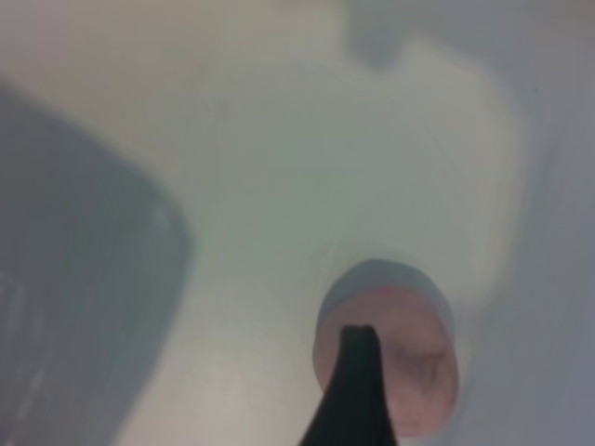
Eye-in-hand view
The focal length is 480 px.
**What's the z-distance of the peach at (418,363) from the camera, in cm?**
The peach at (418,363) is at a depth of 21.6 centimetres.

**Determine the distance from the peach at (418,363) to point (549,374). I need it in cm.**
Between the peach at (418,363) and point (549,374), the distance is 7.8 centimetres.

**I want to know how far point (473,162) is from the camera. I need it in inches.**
In camera coordinates, point (473,162) has a depth of 9.4 inches.

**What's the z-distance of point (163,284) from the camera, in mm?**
Point (163,284) lies at roughly 241 millimetres from the camera.

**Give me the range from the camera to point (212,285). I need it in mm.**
The distance from the camera to point (212,285) is 241 millimetres.

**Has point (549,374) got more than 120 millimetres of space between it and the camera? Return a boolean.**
true

